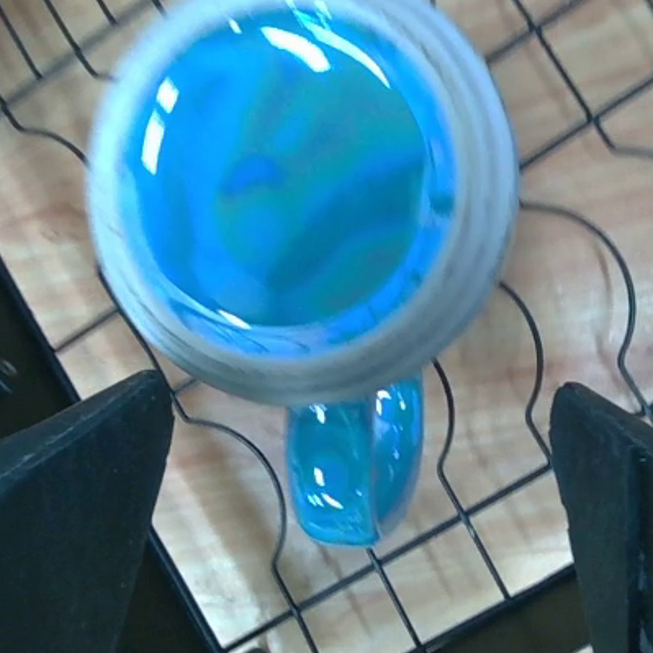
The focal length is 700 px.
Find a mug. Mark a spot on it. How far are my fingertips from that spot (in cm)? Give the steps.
Where the fingertips would meet: pixel (357, 390), depth ≈ 14.9 cm
Mug: pixel (303, 157), depth ≈ 13.3 cm
Ahead = object depth - fingertip depth = 13.3 - 14.9 = -1.6 cm
Right of the fingertips ≈ -1.0 cm
Down from the fingertips ≈ -4.6 cm
Distance = √(ahead² + right² + down²) = √((-1.6)² + (-1.0)² + (-4.6)²) = 5.0 cm
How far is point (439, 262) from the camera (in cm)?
12.6
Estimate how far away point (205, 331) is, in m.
0.133
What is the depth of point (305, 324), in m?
0.132
